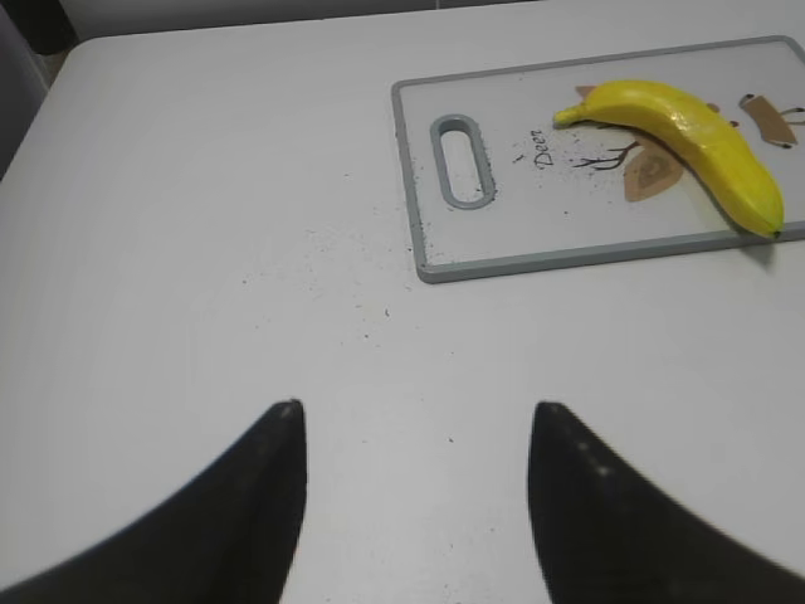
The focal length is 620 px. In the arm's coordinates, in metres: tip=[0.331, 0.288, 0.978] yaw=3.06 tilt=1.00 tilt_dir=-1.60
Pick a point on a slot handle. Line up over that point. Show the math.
Slot handle: at (459, 162)
Going straight down, the gripper lands: below the image
Offset right in the image ≈ 0.021 m
Offset up in the image ≈ 0.321 m
Image right, in the arm's axes = (cos(yaw), sin(yaw)) = (cos(3.06), sin(3.06)) = (-0.997, 0.082)
Image up, in the arm's axes = (-sin(yaw), cos(yaw)) = (-0.082, -0.997)
Move = offset right × image right + offset up × image up = 0.021 × (-0.997, 0.082) + 0.321 × (-0.082, -0.997) = (-0.047, -0.318) m
Target = tip + move = (0.331, 0.288) + (-0.047, -0.318) = (0.284, -0.030) m
Distance to move = √((-0.047)² + (-0.318)²) = 0.321 m
Lined up already (within 0.02 m)? 0.321 ≥ 0.02, so no
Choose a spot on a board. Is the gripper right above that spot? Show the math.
Board: at (503, 251)
Going straight down, the gripper lands: below the image
Offset right in the image ≈ 0.047 m
Offset up in the image ≈ 0.227 m
Image right, in the arm's axes = (cos(yaw), sin(yaw)) = (cos(3.06), sin(3.06)) = (-0.997, 0.082)
Image up, in the arm's axes = (-sin(yaw), cos(yaw)) = (-0.082, -0.997)
Move = offset right × image right + offset up × image up = 0.047 × (-0.997, 0.082) + 0.227 × (-0.082, -0.997) = (-0.065, -0.222) m
Target = tip + move = (0.331, 0.288) + (-0.065, -0.222) = (0.266, 0.066) m
Distance to move = √((-0.065)² + (-0.222)²) = 0.231 m
Lined up (within 0.02 m)? 0.231 ≥ 0.02, so no
